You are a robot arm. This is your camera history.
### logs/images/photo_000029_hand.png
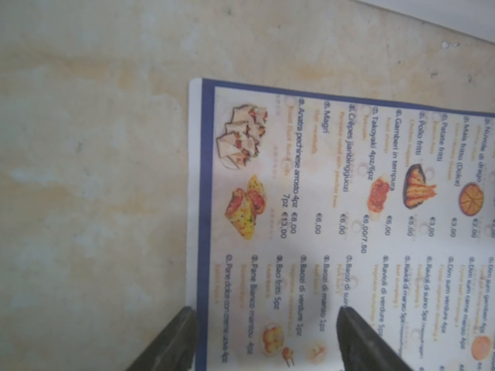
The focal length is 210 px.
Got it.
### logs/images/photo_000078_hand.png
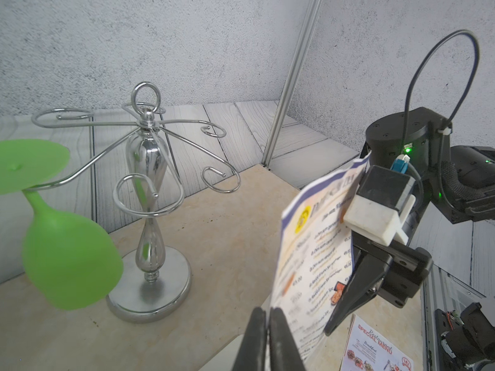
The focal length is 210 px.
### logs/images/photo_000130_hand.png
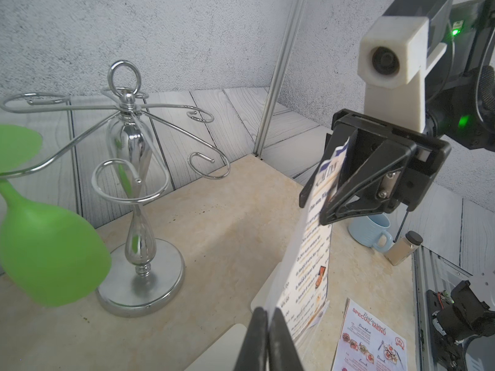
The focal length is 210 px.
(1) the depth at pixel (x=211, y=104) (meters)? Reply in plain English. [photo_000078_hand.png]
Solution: Looking through the camera, pixel (x=211, y=104) is about 0.570 meters away.
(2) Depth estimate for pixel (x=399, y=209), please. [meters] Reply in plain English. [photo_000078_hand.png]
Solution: Pixel (x=399, y=209) sits 0.122 meters from the camera.
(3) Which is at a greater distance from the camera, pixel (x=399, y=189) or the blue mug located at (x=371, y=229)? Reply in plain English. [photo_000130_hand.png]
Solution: Between the blue mug located at (x=371, y=229) and pixel (x=399, y=189), the one that lies farther from the camera is the blue mug located at (x=371, y=229).
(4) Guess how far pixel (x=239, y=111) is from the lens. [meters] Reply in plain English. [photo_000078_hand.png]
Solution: Measured from the camera, pixel (x=239, y=111) is 0.666 meters away.
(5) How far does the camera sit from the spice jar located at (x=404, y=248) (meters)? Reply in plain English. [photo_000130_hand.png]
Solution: The distance between the lens and the spice jar located at (x=404, y=248) is 0.559 meters.
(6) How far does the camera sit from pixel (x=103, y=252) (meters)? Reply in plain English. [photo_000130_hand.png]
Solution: The camera is separated from pixel (x=103, y=252) by 0.270 meters.
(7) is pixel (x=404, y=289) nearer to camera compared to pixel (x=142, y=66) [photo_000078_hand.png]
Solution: Yes.
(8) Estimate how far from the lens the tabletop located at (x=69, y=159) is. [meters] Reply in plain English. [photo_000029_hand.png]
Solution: Seen from the camera, the tabletop located at (x=69, y=159) lies at a depth of 0.088 meters.
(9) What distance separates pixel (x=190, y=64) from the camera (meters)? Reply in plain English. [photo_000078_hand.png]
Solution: Pixel (x=190, y=64) has a depth from the camera of 0.464 meters.
